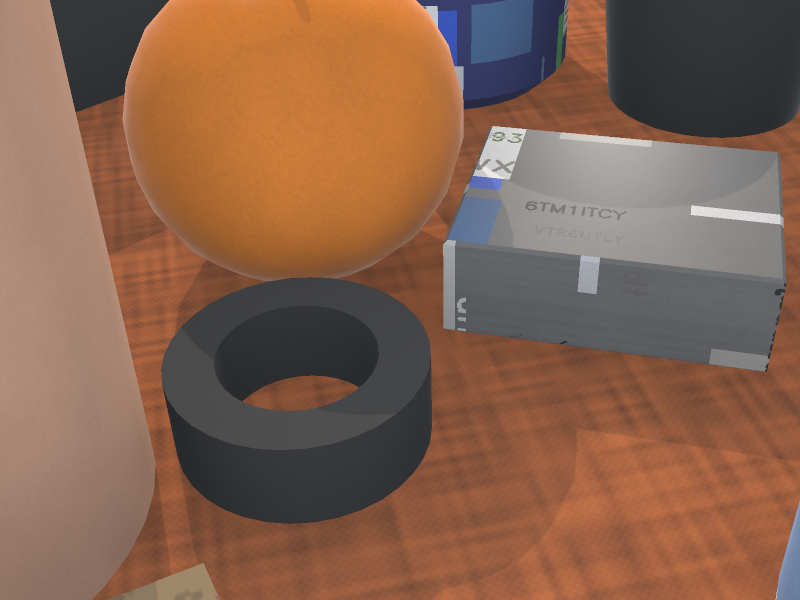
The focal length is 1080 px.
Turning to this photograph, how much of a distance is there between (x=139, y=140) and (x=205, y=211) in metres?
0.022

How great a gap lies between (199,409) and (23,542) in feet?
0.133

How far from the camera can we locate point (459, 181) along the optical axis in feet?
0.979

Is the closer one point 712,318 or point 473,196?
point 712,318

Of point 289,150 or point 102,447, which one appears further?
point 289,150

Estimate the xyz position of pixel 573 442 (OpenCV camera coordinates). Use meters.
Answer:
(0.035, 0.028, 0.215)

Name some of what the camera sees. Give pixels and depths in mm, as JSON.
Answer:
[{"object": "box", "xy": [620, 247], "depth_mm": 227}]

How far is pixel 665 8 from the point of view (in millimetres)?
294

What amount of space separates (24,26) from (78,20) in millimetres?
194

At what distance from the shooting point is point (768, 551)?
192 millimetres

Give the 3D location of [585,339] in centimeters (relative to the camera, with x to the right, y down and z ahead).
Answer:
(4.1, 0.9, 23.7)

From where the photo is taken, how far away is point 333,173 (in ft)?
0.719

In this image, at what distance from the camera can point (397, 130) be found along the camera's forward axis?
0.731ft

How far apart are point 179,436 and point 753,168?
0.144m

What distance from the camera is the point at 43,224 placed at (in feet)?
0.507

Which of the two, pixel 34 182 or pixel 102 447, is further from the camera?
pixel 102 447

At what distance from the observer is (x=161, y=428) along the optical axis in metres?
0.222

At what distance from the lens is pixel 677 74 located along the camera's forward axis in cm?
30.4
